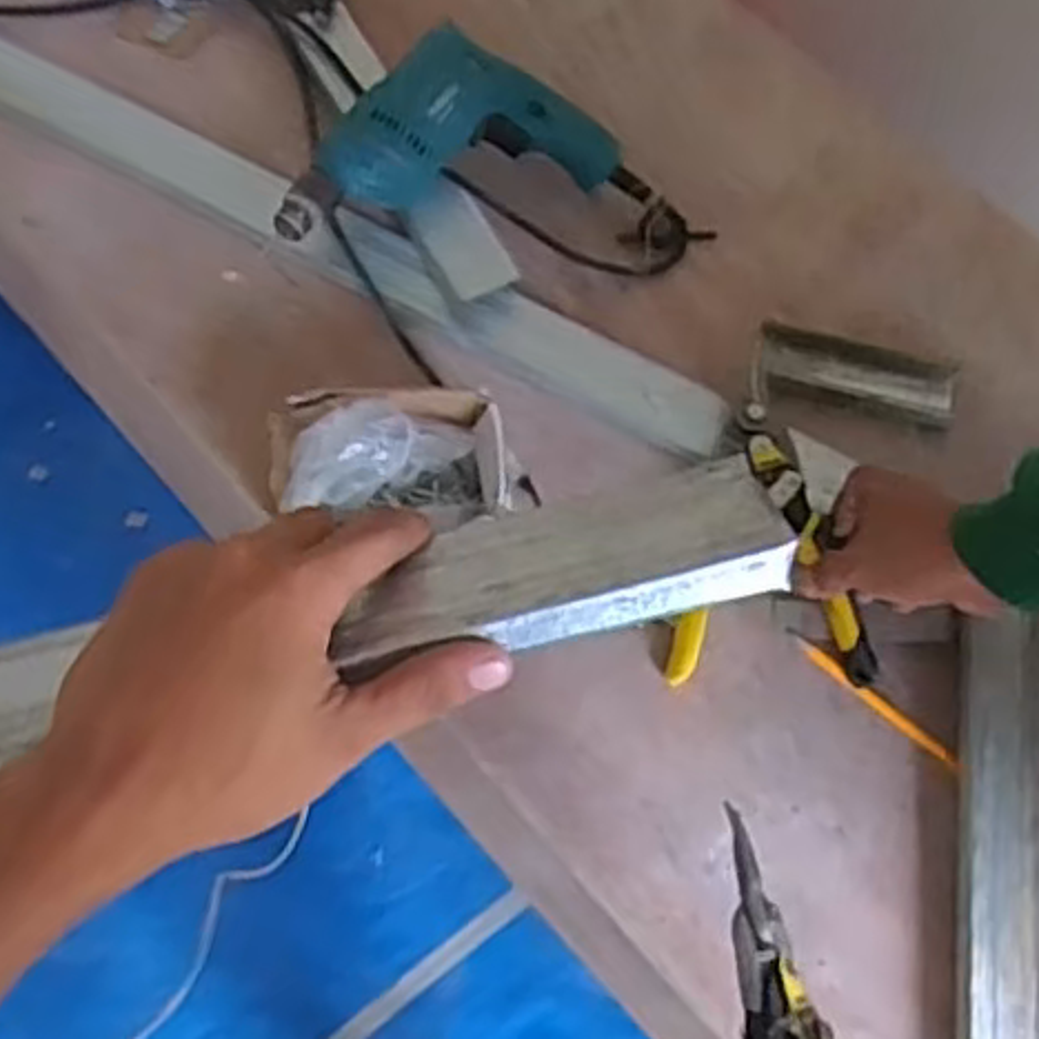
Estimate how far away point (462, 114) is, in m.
0.869
